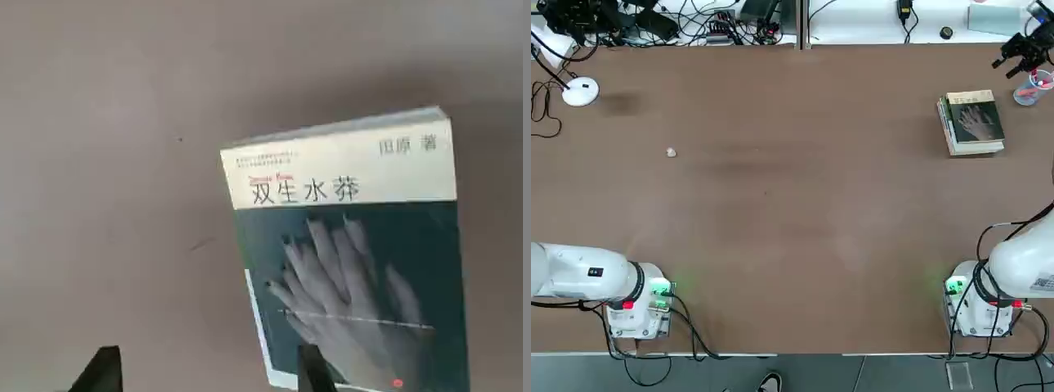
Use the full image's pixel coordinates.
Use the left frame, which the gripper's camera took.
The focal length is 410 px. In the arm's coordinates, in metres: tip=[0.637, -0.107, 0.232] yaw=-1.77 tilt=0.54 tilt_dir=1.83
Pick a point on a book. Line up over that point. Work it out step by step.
Book: pixel (354, 263)
Spot straight below the gripper: (336, 214)
Gap right in the picture: about 0.017 m
Gap up in the picture: about -0.036 m
Picture right, in the arm's axes = (cos(yaw), sin(yaw)) = (cos(-1.77), sin(-1.77)) = (-0.198, -0.980)
Picture up, in the arm's axes = (-sin(yaw), cos(yaw)) = (0.980, -0.198)
Move = gap right * picture right + gap up * picture up = 0.017 * (-0.198, -0.980) + (-0.036) * (0.980, -0.198) = (-0.039, -0.010) m
Goal = tip + move = (0.637, -0.107) + (-0.039, -0.010) = (0.598, -0.117) m
Distance to move = sqrt((-0.039)^2 + (-0.010)^2) = 0.040 m
Already lined up (within 0.02 m)? 0.040 >= 0.02, so no
